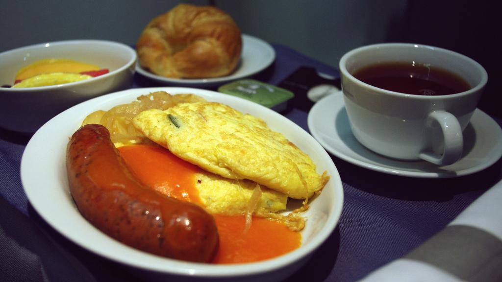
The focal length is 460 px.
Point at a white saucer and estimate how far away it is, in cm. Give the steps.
Position in the image: (244, 68)
Endpoints: (139, 73), (274, 53)
Apparent span = √((274 − 139)² + (73 − 53)²) = 136 px
Real span ≈ 14.8 cm
Distance = focal length × real span ÷ apparent span = 460 × 14.8 ÷ 136 = 50.1 cm
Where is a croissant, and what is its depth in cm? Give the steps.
Position in the image: (190, 43)
Endpoints: (136, 46), (241, 40)
Apparent span = √((241 − 136)² + (46 − 40)²) = 105 px
Real span ≈ 10.8 cm
Distance = focal length × real span ÷ apparent span = 460 × 10.8 ÷ 105 = 47.3 cm
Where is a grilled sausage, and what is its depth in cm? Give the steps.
Position in the image: (134, 202)
Endpoints: (66, 152), (209, 260)
Apparent span = √((209 − 66)² + (260 − 152)²) = 179 px
Real span ≈ 8.9 cm
Distance = focal length × real span ÷ apparent span = 460 × 8.9 ÷ 179 = 22.9 cm
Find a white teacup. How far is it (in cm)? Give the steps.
Position in the image: (408, 110)
Endpoints: (341, 87), (469, 118)
Apparent span = √((469 − 341)² + (118 − 87)²) = 132 px
Real span ≈ 8.5 cm
Distance = focal length × real span ÷ apparent span = 460 × 8.5 ÷ 132 = 29.6 cm
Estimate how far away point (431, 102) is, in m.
0.28
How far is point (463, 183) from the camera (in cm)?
30.4
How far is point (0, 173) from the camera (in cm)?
30.2
